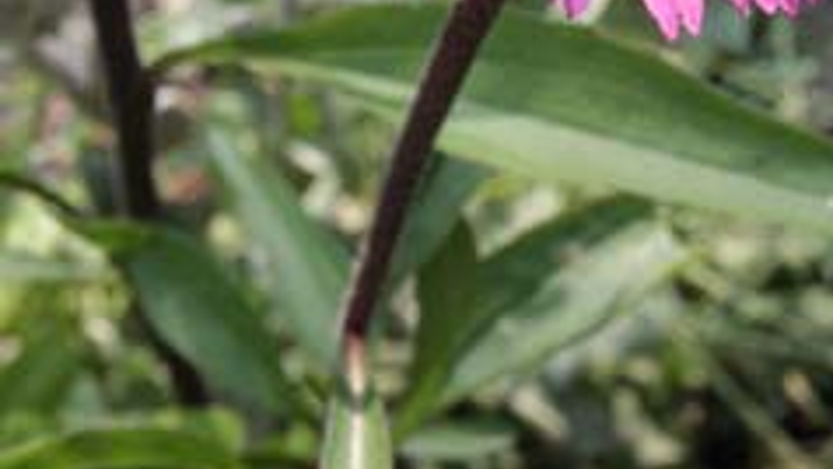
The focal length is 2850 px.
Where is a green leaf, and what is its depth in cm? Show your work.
Location: (530, 299)
Edge pixels: (400, 407), (659, 225)
Span in pixels = √((659 − 400)² + (407 − 225)²) = 317 px
True span ≈ 5.3 cm
Distance from the camera = focal length × true span / span in pixels = 2850 × 5.3 / 317 = 47.6 cm
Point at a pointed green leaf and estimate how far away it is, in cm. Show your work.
Location: (285, 246)
Edge pixels: (222, 131), (334, 355)
Span in pixels = √((334 − 222)² + (355 − 131)²) = 250 px
True span ≈ 4.3 cm
Distance from the camera = focal length × true span / span in pixels = 2850 × 4.3 / 250 = 49.0 cm
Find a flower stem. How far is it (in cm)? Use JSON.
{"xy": [425, 134], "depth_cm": 38.4}
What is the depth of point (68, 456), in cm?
43.0
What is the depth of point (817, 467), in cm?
64.5
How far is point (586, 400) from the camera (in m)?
0.618
